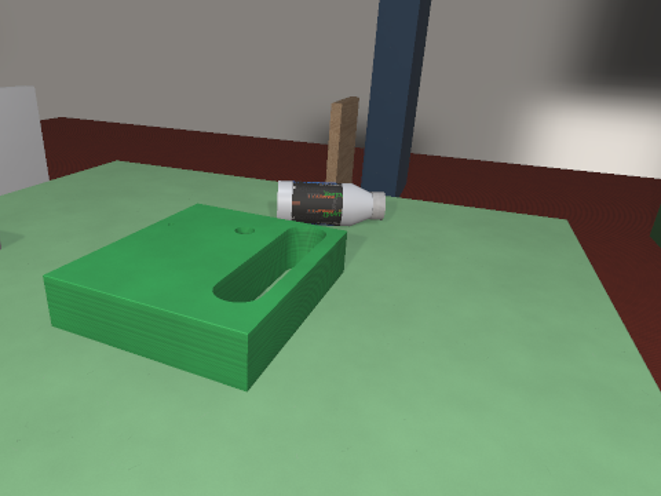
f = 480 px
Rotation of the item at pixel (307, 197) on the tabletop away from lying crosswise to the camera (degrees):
4
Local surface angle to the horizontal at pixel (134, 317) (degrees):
90
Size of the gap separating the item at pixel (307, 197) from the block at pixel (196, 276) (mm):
64
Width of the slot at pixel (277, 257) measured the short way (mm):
33
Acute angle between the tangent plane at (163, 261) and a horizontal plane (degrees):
0
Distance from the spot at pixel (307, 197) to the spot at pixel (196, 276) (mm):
211
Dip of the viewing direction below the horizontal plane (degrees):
23
